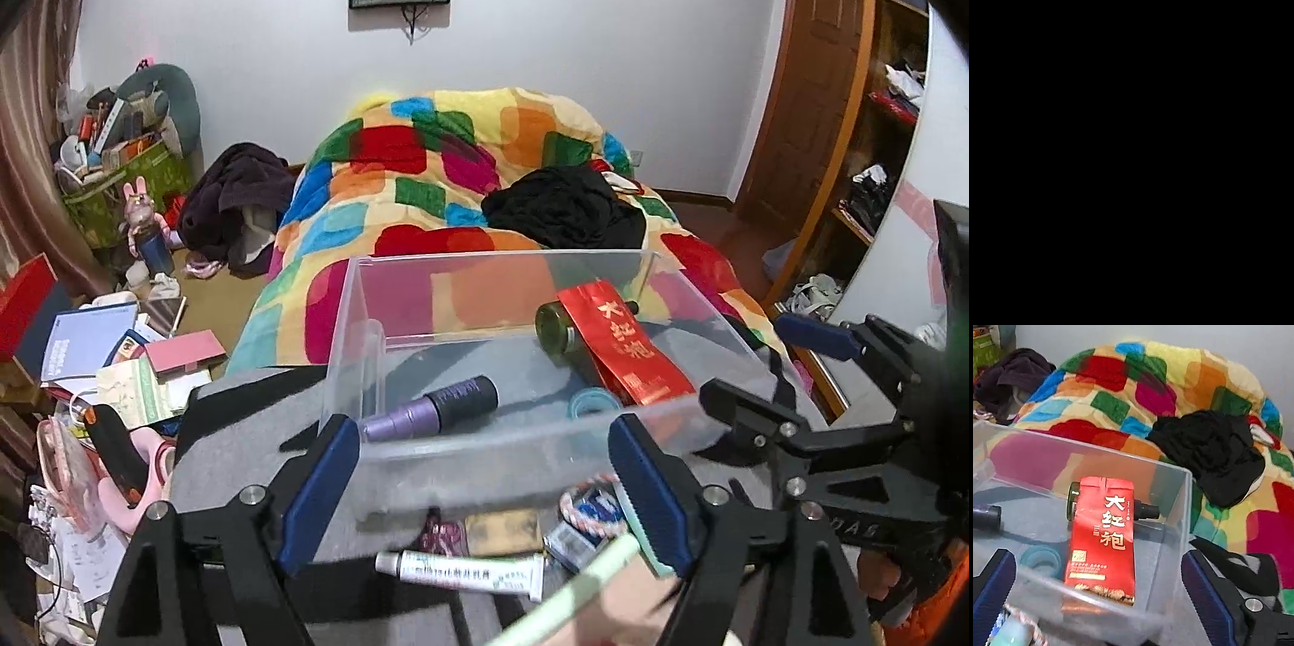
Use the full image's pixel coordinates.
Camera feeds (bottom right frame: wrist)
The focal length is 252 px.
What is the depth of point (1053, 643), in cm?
16.5
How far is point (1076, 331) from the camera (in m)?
1.473
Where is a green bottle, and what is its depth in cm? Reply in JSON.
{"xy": [1074, 498], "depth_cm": 25.0}
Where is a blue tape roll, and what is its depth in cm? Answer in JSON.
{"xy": [1040, 558], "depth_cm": 22.4}
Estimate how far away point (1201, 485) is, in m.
0.505
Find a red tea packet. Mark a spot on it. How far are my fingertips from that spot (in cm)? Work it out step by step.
Where the fingertips would meet: at (1098, 558), depth ≈ 12.9 cm
Red tea packet: at (1104, 540), depth ≈ 21.0 cm
Forward = object depth − fingertip depth = 21.0 − 12.9 = 8.1 cm
Right of the fingertips ≈ 0.6 cm
Down from the fingertips ≈ 0.7 cm
Distance = √(forward² + right² + down²) = √(8.1² + 0.6² + 0.7²) = 8.2 cm
